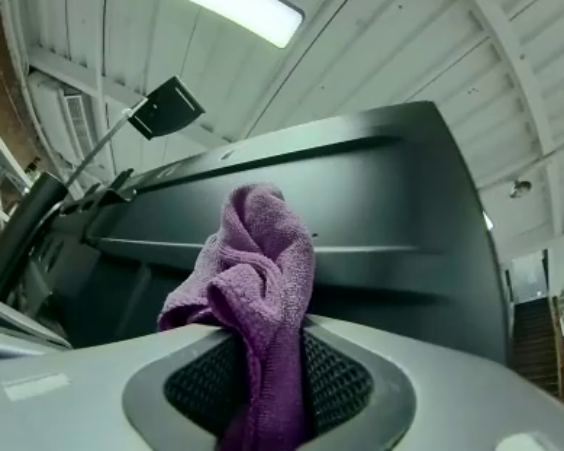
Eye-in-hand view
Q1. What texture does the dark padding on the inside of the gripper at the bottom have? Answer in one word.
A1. Bumpy

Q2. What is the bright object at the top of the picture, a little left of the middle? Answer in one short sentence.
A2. It is a lit ceiling light.

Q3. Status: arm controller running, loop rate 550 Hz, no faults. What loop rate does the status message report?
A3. 550 Hz

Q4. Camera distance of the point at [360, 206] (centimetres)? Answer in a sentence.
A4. The point at [360, 206] sits about 15.6 cm away.

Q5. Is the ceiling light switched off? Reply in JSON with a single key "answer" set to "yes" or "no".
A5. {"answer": "no"}

